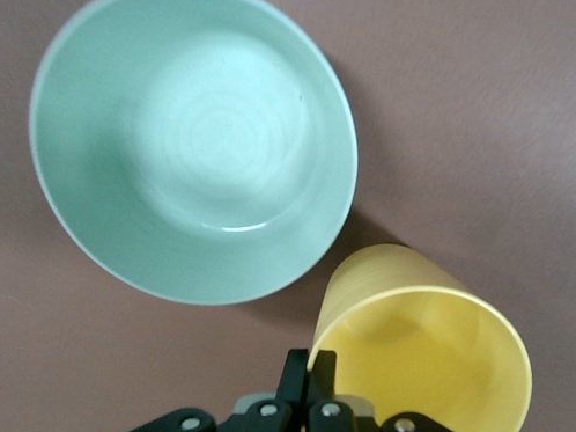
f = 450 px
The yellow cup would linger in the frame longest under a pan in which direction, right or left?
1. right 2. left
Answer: 1
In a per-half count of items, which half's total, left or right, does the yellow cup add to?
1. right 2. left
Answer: 1
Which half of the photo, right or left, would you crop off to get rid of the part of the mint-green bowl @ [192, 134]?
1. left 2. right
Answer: 1
